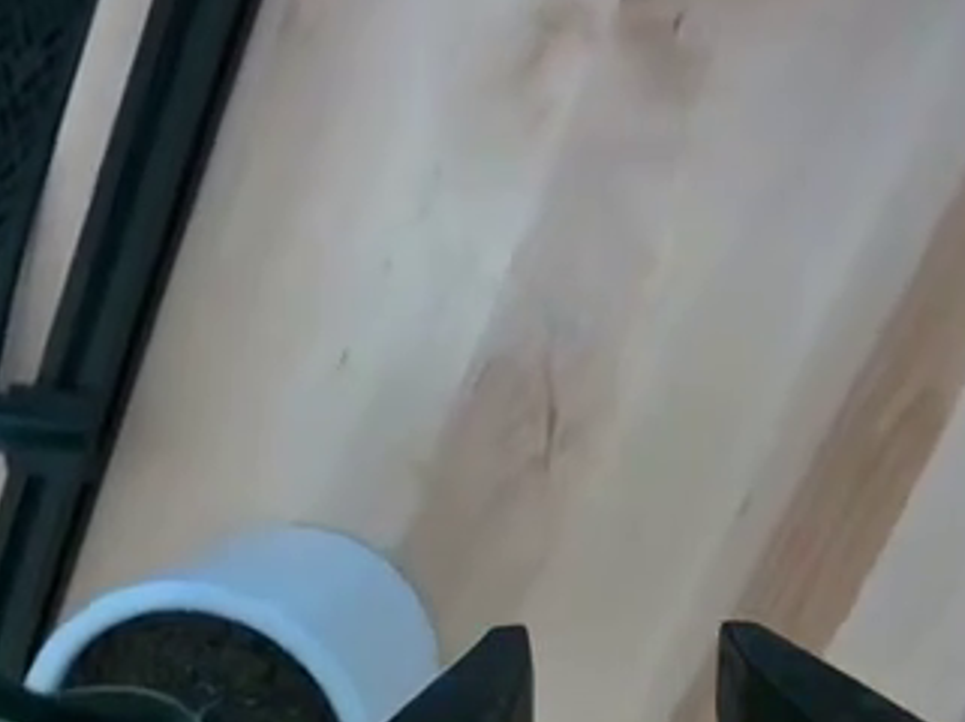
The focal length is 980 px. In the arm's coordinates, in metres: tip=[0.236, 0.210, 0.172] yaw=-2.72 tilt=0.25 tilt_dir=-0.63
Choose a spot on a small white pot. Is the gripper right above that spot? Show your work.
Small white pot: pixel (293, 582)
Where the gripper would land: (649, 487)
Error right in the picture ≈ -0.095 m
Error up in the picture ≈ -0.021 m
Picture right, in the arm's axes = (cos(yaw), sin(yaw)) = (cos(-2.72), sin(-2.72)) = (-0.912, -0.409)
Picture up, in the arm's axes = (-sin(yaw), cos(yaw)) = (0.409, -0.912)
Move = error right × picture right + error up × picture up = -0.095 × (-0.912, -0.409) + (-0.021) × (0.409, -0.912) = (0.078, 0.058) m
New position = tip + move = (0.236, 0.210) + (0.078, 0.058) = (0.314, 0.268) m
Length of the move = √(0.078² + 0.058²) = 0.097 m
Lined up (within 0.02 m)? 0.097 ≥ 0.02, so no
